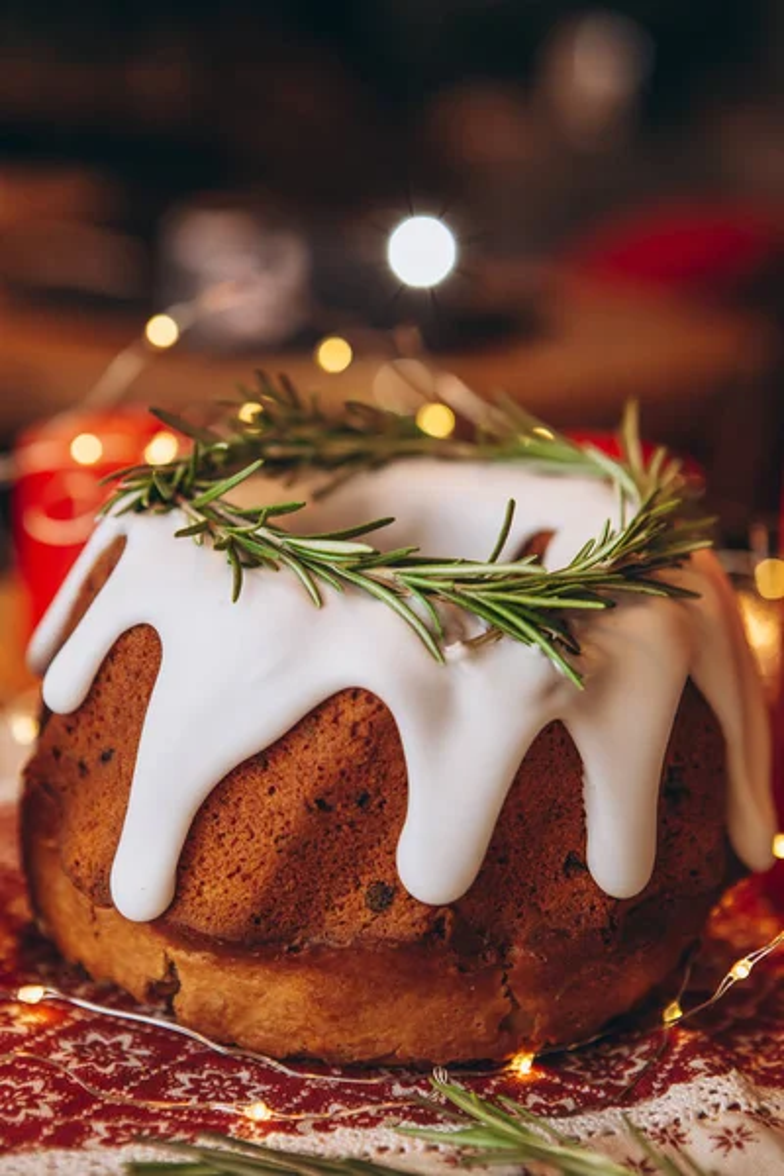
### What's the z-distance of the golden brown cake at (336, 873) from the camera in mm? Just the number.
652

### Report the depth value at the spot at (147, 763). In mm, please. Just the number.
655

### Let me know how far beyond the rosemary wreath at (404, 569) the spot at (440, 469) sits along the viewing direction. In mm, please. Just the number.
115

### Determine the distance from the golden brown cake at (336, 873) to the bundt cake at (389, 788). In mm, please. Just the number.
29

